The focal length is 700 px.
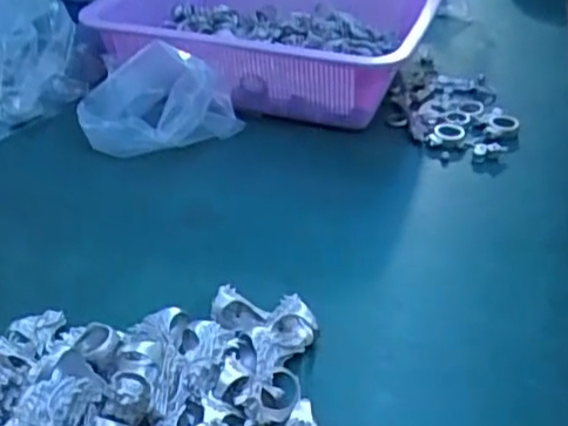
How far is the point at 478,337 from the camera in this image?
41.5 centimetres

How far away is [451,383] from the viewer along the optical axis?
39.5cm

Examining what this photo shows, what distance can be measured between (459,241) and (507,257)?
0.111ft

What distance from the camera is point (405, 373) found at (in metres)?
0.40

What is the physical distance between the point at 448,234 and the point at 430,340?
100 mm

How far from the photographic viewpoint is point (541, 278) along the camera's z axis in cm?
45.0

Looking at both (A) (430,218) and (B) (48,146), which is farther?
(B) (48,146)

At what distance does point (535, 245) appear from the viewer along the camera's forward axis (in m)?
0.47

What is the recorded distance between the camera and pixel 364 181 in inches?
21.50

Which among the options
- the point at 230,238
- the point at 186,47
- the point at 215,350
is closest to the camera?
the point at 215,350

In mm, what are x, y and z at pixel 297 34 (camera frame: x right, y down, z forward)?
(13, -178, 704)

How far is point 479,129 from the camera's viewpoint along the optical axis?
23.00 inches

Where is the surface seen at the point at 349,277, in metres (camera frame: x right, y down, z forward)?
(0.043, 0.042, 0.464)

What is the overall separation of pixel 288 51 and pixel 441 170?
5.97 inches

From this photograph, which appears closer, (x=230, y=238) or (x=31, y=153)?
(x=230, y=238)

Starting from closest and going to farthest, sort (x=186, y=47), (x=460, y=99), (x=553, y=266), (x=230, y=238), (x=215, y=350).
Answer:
(x=215, y=350)
(x=553, y=266)
(x=230, y=238)
(x=186, y=47)
(x=460, y=99)

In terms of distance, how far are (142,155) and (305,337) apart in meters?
0.23

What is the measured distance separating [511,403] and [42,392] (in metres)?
0.24

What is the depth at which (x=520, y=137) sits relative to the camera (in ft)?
1.90

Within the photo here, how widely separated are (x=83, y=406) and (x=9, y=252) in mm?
192

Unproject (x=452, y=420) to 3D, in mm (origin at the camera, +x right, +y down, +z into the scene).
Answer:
(89, 110, 377)

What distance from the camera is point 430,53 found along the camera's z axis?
2.233ft

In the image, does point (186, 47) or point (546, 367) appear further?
point (186, 47)
